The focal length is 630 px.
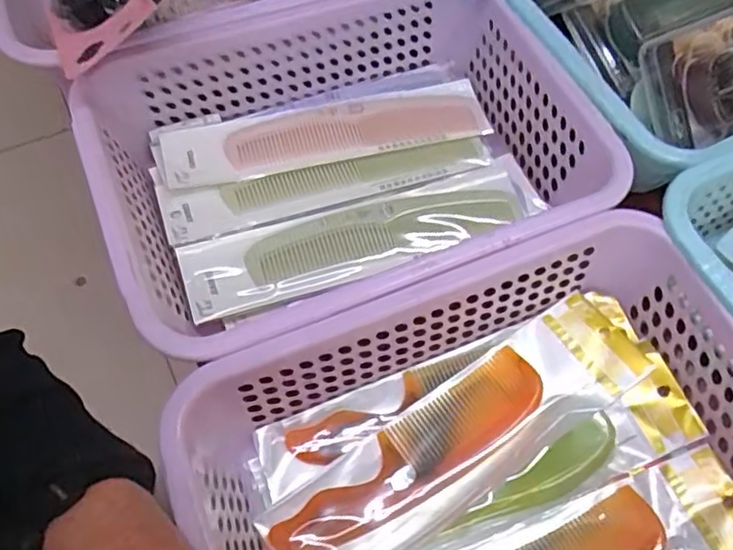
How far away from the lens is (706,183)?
1.383 feet

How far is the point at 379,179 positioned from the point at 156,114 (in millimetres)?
181

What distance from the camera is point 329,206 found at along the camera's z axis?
0.470 m

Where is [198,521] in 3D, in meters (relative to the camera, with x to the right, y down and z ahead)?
(-0.083, 0.122, 0.306)

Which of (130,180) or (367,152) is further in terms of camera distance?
(367,152)

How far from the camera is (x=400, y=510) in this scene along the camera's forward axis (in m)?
0.382

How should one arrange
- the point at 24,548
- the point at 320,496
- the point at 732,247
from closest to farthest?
1. the point at 24,548
2. the point at 320,496
3. the point at 732,247

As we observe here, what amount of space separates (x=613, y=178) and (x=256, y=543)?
0.322m

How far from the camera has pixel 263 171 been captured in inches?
18.92

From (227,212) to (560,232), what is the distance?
0.774 ft

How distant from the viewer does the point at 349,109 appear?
51.3 cm

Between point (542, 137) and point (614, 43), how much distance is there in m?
0.102

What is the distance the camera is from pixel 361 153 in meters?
0.497

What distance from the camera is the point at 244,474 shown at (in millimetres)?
395

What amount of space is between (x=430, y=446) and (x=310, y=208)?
192 millimetres

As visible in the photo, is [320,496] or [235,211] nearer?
[320,496]

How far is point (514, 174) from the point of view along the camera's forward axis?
0.509 meters

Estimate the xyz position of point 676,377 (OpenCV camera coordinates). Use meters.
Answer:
(0.207, 0.069, 0.421)

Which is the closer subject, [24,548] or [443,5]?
[24,548]

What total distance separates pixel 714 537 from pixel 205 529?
12.02 inches

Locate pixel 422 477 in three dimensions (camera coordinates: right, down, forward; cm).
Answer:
(3.5, 12.7, 38.9)

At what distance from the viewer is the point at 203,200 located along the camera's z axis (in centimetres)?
47.0

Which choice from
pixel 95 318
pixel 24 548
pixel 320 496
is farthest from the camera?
pixel 95 318
